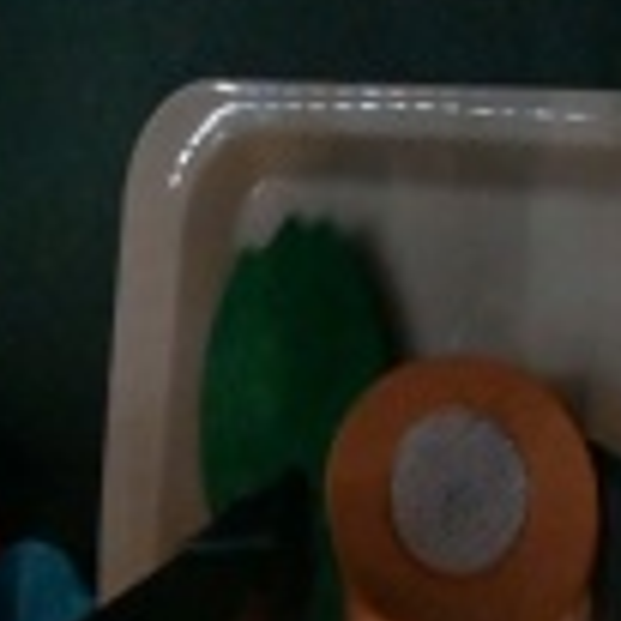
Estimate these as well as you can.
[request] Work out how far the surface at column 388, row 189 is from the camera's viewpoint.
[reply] It's roughly 17.6cm from the lens.
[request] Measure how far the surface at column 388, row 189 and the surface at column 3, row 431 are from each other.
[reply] Straight line: 9.6cm.
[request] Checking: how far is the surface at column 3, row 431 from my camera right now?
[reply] Close to 21.2cm.
